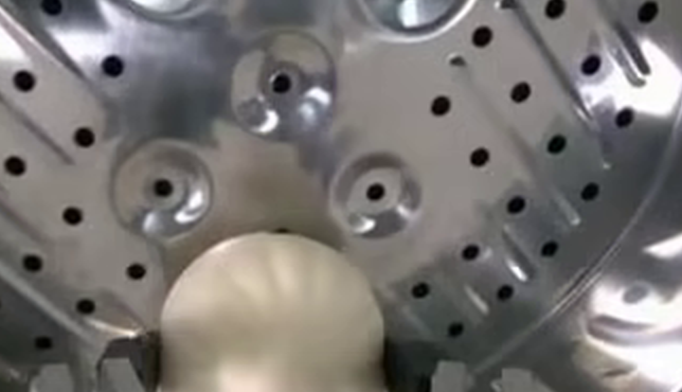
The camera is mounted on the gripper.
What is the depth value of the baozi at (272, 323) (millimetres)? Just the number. 229
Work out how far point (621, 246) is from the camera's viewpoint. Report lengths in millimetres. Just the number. 265
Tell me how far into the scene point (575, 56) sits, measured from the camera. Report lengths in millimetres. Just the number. 238
